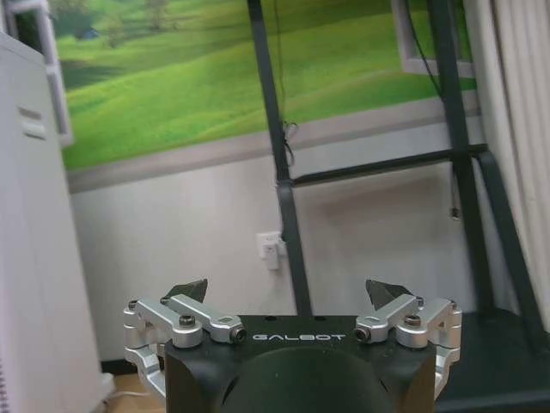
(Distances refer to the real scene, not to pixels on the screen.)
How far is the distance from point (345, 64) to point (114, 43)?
801mm

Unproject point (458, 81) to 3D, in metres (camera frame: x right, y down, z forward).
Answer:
(0.525, -0.359, 0.936)

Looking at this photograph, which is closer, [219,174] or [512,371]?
[512,371]

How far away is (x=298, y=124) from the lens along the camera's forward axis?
3.650 feet

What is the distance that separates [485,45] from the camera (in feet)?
2.998

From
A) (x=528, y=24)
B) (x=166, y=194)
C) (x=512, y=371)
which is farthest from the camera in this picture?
(x=166, y=194)

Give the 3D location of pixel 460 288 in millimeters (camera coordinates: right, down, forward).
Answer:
(610, 256, 1079)

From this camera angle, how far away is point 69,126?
47.10 inches

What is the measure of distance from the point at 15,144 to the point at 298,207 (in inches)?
30.95

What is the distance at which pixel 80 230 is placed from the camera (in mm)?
1213

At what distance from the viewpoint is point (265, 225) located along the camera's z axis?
3.749 ft

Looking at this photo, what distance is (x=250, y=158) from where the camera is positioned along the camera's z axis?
1.137 meters

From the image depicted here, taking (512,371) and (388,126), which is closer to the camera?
(512,371)

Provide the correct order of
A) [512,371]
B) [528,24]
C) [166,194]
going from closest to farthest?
[512,371] < [528,24] < [166,194]

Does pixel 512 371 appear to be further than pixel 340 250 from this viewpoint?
No

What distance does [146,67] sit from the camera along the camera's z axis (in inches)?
45.70

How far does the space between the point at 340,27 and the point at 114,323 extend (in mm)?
1290

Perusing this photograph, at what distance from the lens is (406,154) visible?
1.075m

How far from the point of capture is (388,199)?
1091 mm

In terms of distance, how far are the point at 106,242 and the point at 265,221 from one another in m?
0.587

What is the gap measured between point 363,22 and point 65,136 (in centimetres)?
109.0

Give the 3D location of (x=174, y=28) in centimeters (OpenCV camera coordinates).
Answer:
(-33.2, -61.7, 114.4)

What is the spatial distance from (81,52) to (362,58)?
38.39 inches
